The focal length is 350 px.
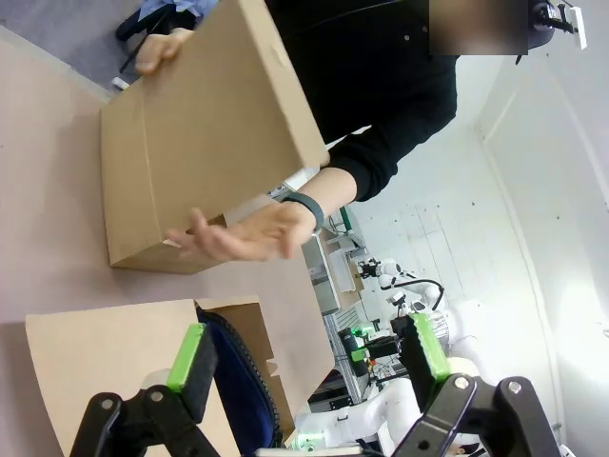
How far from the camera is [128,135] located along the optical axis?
1.261 ft

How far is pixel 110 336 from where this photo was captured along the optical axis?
0.861 ft

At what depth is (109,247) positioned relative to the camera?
367 mm

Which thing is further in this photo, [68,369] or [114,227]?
[114,227]

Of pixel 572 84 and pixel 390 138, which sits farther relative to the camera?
pixel 572 84

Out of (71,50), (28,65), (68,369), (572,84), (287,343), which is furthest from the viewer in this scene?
(572,84)

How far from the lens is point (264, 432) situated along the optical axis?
37.0cm

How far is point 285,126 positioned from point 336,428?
0.961 meters

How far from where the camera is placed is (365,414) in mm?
946

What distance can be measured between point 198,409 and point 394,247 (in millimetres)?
3326

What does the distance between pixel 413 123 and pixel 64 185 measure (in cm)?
61.7

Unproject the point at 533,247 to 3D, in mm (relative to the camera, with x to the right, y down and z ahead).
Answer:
(2166, 127, 2766)

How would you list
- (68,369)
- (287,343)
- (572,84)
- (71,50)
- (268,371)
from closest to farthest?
(68,369) → (268,371) → (287,343) → (71,50) → (572,84)

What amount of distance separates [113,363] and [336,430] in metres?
0.887

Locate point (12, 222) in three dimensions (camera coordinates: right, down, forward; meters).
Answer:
(-0.281, -0.011, 0.247)

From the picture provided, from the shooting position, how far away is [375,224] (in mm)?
3378

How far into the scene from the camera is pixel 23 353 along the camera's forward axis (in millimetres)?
216

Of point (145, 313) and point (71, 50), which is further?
point (71, 50)

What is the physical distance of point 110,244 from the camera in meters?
0.366

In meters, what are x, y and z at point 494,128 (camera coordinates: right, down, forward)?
(1.855, -1.030, 2.912)

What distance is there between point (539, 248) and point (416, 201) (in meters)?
1.310

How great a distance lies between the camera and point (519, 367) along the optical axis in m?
2.733

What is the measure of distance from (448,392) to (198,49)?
388 millimetres
